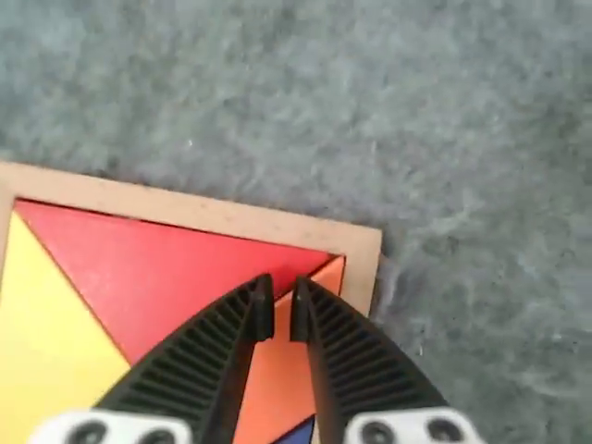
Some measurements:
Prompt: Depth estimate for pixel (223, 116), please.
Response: 142 millimetres

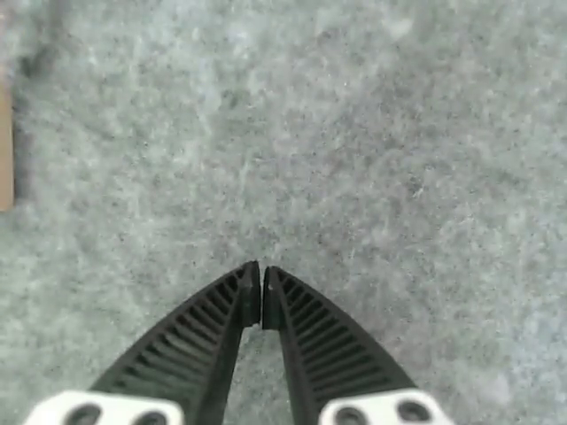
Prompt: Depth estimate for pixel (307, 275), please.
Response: 138 millimetres

